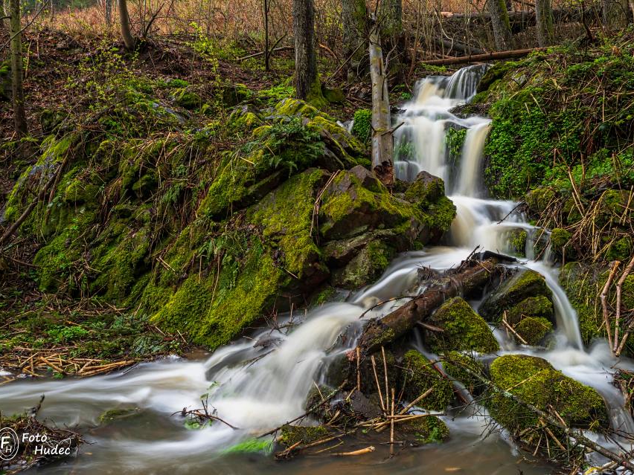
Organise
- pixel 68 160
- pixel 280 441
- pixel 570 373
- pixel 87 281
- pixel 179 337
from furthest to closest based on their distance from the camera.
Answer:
pixel 68 160 > pixel 87 281 > pixel 179 337 > pixel 570 373 > pixel 280 441

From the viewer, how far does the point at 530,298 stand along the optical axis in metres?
4.37

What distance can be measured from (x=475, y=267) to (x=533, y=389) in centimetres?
170

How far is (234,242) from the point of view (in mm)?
5523

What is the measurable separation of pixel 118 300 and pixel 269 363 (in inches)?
115

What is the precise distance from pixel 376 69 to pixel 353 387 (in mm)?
5931

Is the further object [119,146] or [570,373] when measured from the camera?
[119,146]

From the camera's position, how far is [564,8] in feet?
42.0

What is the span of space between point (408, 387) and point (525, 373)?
93 centimetres

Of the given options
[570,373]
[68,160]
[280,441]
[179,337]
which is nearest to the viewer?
[280,441]

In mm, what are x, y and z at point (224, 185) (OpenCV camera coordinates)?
(-1254, -707, 5995)

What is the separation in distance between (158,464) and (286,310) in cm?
222

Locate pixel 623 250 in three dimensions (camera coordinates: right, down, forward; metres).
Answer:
(3.32, 0.15, 4.65)

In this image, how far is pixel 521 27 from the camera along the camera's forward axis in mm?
13388

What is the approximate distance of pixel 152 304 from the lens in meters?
5.74

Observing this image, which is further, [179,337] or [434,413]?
[179,337]

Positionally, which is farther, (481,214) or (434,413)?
(481,214)

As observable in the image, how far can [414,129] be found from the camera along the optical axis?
28.2 ft

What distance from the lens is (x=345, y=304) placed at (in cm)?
489

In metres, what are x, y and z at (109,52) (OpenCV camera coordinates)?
(-4.92, -4.39, 10.55)

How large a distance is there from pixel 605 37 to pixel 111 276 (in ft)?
31.5

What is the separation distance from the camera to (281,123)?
609 centimetres

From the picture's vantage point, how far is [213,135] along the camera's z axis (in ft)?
22.4
